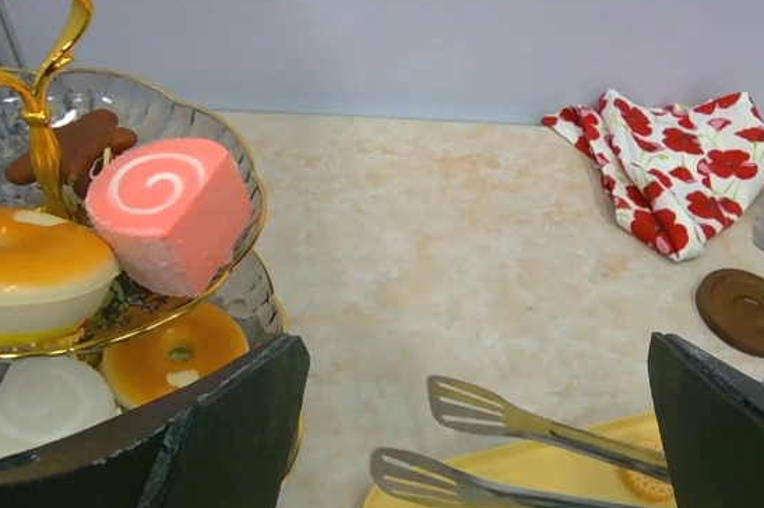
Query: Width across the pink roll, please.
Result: 2.3 inches.
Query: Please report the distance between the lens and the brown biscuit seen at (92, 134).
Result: 9.9 inches.
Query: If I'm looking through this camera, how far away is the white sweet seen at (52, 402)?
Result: 10.3 inches.
